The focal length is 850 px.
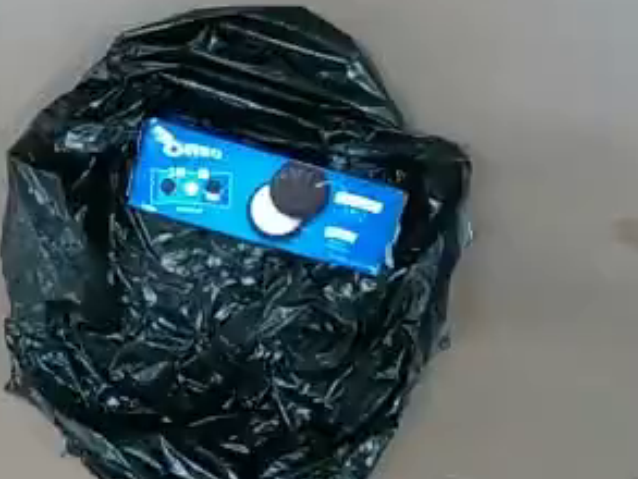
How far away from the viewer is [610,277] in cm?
65.5

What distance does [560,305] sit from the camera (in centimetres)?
65.8

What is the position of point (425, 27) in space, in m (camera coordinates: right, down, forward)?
(0.073, -0.149, 0.598)

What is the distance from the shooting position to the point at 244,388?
646 millimetres

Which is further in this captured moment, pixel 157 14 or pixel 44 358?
pixel 44 358

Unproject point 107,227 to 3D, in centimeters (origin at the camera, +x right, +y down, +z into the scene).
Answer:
(-15.3, -0.9, 60.0)

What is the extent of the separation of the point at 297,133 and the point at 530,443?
1.034 feet

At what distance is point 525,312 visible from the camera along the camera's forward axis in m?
0.657

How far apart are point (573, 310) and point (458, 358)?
0.093 m

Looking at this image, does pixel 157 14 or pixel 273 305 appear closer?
pixel 157 14

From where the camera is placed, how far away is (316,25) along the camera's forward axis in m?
0.567

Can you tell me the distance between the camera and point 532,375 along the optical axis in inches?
26.38

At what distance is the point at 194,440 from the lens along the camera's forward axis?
63.0 cm

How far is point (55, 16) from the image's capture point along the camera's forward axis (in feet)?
1.885

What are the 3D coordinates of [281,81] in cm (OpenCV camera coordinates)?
(-2.5, -10.5, 56.2)

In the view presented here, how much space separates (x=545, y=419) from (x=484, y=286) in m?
0.121

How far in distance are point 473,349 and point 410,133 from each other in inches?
7.29

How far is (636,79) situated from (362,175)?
0.700 feet

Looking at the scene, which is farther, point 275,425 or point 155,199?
point 275,425

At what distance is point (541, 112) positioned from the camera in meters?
0.620

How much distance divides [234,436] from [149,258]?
153 millimetres
